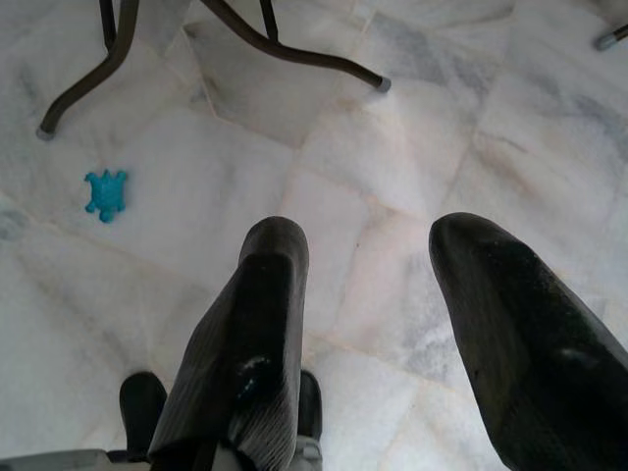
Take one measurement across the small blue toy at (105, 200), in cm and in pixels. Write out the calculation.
True size ≈ 9.3 cm
Edge pixels: (105, 170), (105, 223)
Size in the image = 223 - 170 = 53 px
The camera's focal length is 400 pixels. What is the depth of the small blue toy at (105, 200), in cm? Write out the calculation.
Depth = focal length × true size / size in the image = 400 × 9.3 / 53 = 70.2 cm
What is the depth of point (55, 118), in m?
0.667
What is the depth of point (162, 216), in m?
0.682
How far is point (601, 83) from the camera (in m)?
0.804
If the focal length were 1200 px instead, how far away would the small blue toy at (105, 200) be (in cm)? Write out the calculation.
Depth = focal length × true size / size in the image = 1200 × 9.3 / 53 = 210.6 cm
